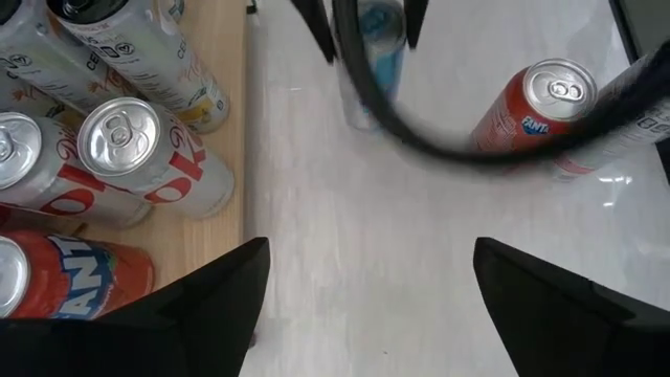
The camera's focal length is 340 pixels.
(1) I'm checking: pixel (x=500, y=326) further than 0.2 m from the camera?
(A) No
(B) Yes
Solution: A
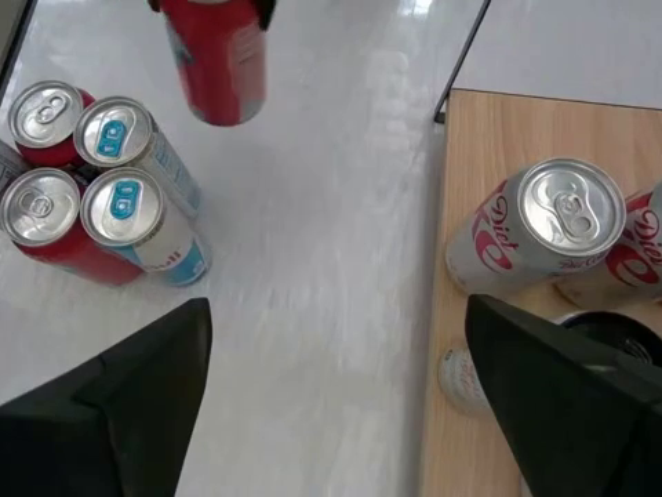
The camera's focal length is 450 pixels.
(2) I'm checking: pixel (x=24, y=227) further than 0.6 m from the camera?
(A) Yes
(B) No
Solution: B
